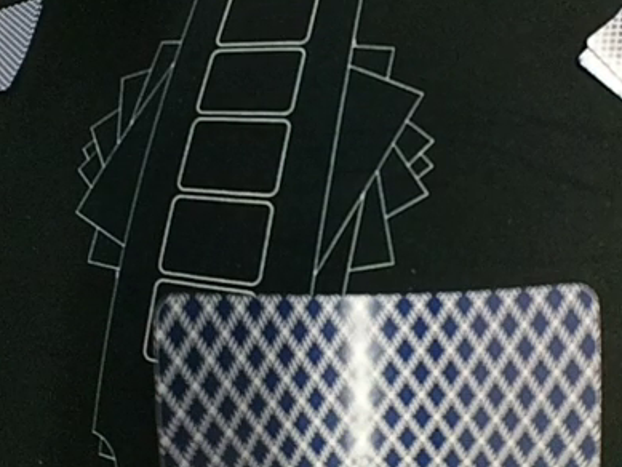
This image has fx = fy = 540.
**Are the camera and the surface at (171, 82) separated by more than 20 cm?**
Yes.

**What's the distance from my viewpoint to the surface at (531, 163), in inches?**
About 7.3 in.

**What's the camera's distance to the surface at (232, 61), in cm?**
Roughly 23.3 cm from the viewpoint.

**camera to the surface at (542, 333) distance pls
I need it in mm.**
Close to 62 mm.

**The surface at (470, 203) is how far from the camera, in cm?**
About 18.7 cm from the camera.

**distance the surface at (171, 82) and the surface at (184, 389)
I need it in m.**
0.202 m

